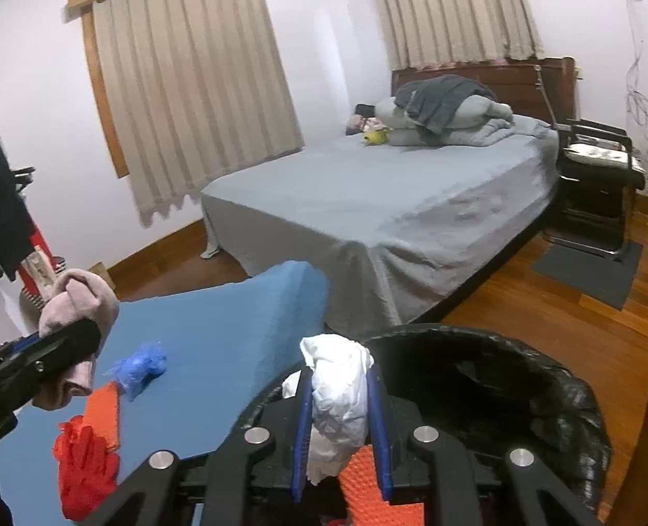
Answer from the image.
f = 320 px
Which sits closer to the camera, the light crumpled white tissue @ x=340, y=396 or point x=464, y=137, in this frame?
light crumpled white tissue @ x=340, y=396
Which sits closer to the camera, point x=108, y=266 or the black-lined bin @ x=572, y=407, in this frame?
black-lined bin @ x=572, y=407
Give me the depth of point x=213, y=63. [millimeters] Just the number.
2207
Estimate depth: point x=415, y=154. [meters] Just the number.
1.515
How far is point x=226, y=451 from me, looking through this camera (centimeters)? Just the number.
6.9
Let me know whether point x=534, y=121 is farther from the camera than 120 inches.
nope
